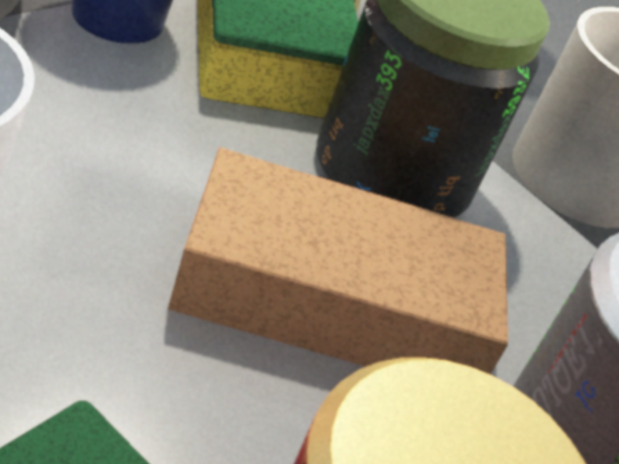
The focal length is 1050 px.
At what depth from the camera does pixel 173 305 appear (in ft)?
1.28

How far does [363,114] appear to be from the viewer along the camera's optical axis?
43.9cm

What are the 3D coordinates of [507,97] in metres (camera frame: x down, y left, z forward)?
(-0.055, -0.081, 0.425)

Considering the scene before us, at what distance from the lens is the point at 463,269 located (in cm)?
40.5

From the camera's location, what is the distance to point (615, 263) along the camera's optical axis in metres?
0.30

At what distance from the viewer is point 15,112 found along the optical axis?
1.094 ft

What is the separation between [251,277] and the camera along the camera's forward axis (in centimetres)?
37.8

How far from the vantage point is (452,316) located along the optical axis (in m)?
0.38

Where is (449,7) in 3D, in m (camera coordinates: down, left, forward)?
(-0.089, -0.056, 0.412)

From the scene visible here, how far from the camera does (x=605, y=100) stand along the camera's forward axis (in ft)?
1.54
